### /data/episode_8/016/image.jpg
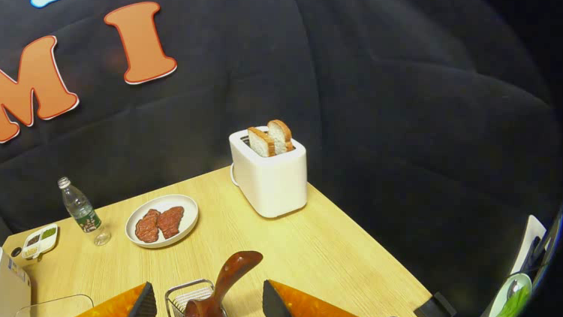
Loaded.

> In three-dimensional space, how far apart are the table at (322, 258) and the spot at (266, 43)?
Best guess: 69.9 cm.
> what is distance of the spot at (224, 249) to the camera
It's about 44.5 cm away.
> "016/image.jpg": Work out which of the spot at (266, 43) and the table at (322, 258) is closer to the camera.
The table at (322, 258), it seems.
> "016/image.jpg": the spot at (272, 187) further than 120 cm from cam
nope
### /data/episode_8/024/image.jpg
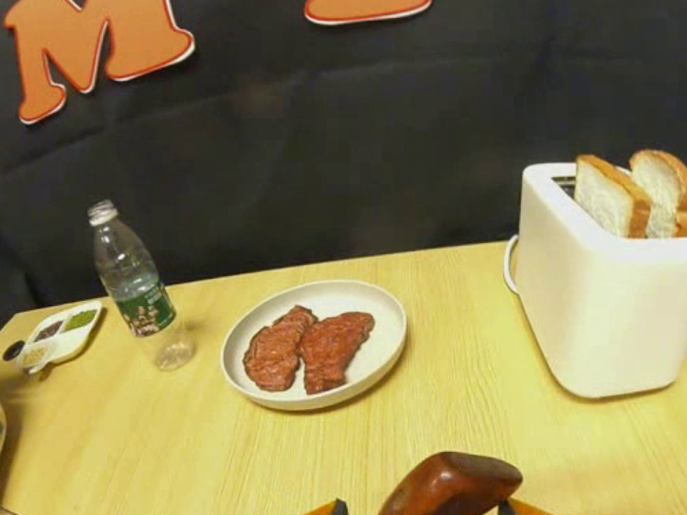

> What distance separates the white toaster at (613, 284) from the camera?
25.0 cm or so.
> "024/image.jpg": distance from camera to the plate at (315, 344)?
Close to 44.5 cm.
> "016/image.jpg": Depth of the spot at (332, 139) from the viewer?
Depth: 86.4 cm.
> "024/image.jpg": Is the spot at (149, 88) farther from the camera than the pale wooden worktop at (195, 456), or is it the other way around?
The spot at (149, 88).
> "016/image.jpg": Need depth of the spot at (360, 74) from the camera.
I'd say 66.8 cm.
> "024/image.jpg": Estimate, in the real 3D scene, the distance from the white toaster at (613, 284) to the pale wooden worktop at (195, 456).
Around 38.2 cm.
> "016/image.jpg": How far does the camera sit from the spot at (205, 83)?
67.2 cm from the camera.
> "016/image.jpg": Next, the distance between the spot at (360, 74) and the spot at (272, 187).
48.2 cm
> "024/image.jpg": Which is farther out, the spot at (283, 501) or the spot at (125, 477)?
I think the spot at (125, 477).
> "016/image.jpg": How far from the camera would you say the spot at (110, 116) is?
Roughly 56.5 cm.
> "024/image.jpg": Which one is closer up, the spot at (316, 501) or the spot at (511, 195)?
The nearer one is the spot at (316, 501).
